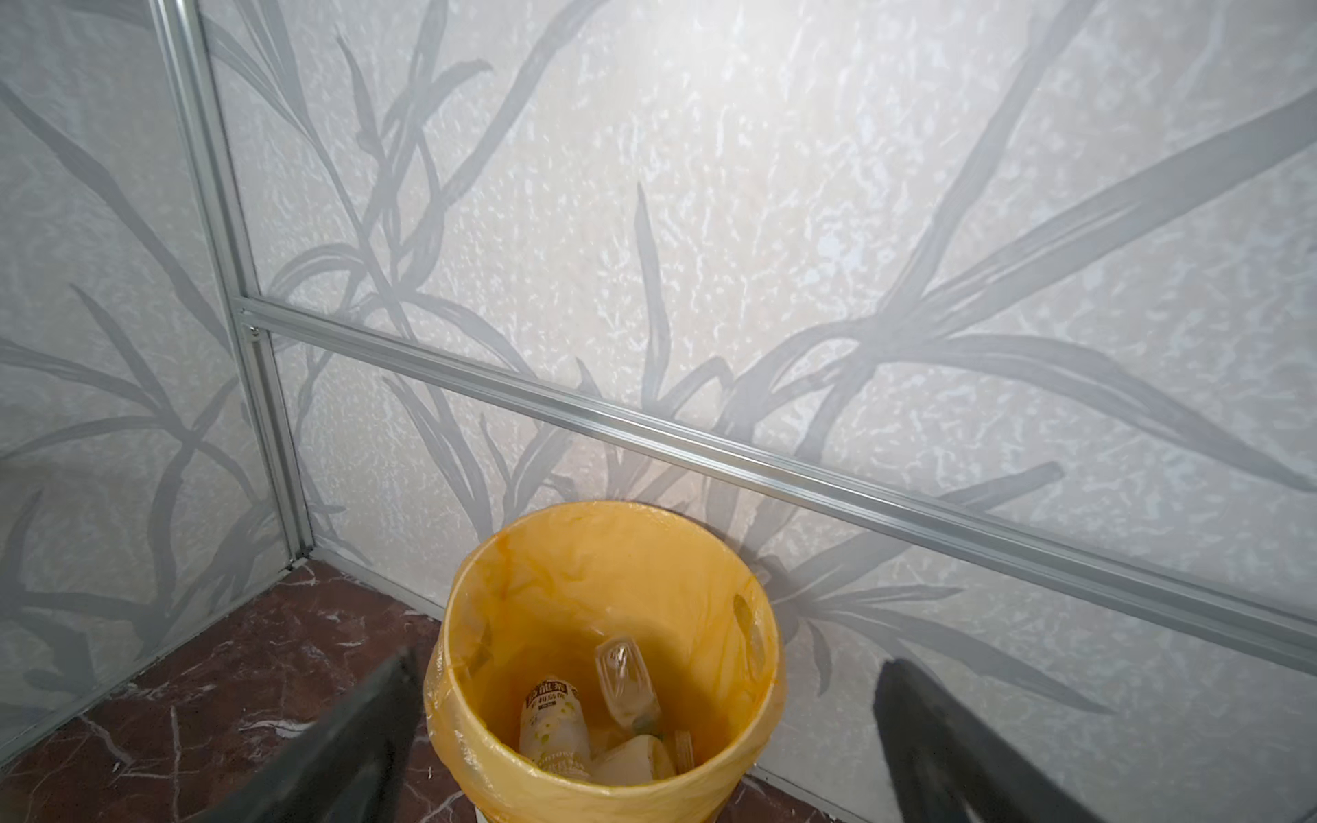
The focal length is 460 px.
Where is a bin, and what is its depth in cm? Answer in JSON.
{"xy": [597, 570], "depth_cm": 51.5}
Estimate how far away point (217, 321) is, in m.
0.63
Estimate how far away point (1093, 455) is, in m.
0.35
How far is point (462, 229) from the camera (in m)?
0.49
